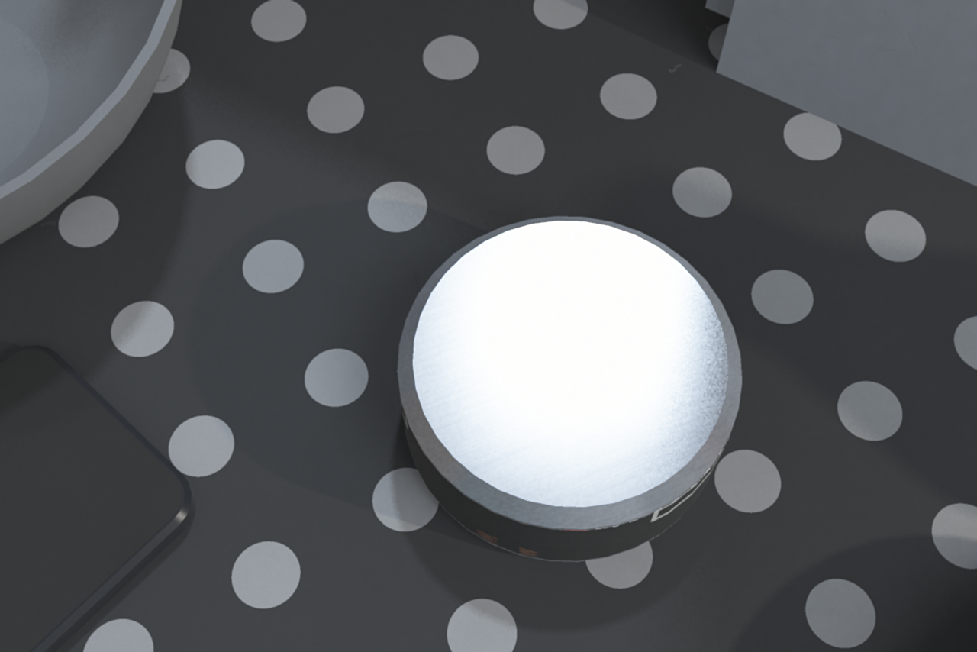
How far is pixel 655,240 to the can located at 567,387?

4.9 cm

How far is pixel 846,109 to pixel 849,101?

0.4 cm

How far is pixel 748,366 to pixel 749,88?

9.5 cm

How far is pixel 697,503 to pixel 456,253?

9.0 cm

